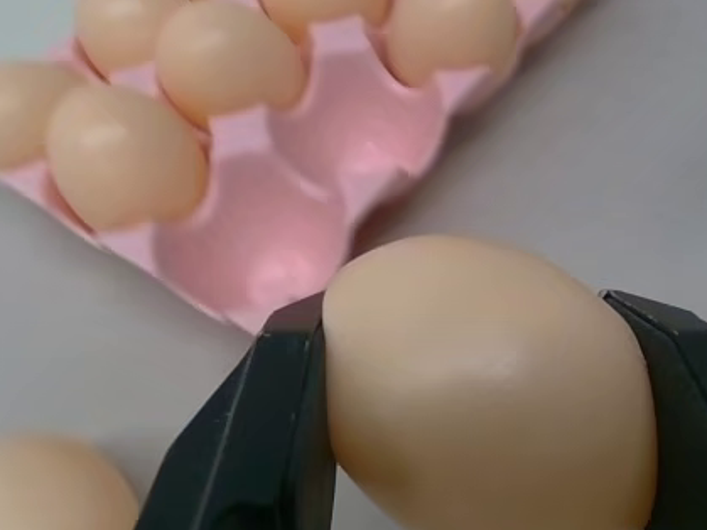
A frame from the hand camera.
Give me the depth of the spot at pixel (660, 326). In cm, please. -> 8.1
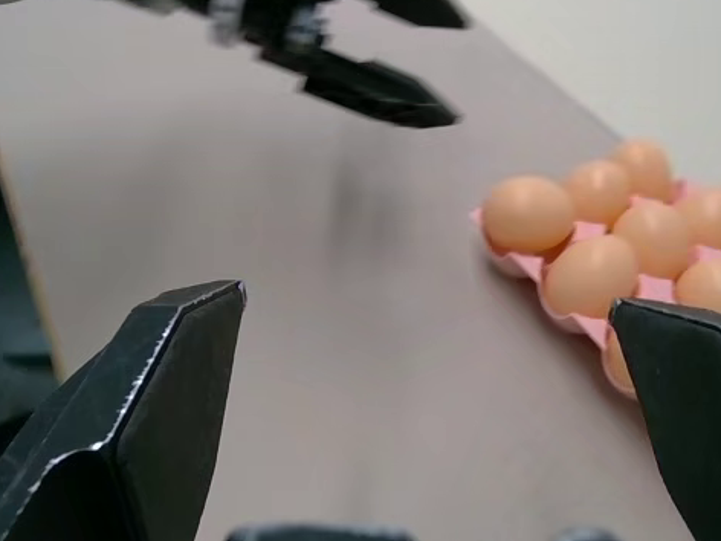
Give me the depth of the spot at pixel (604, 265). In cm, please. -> 28.0
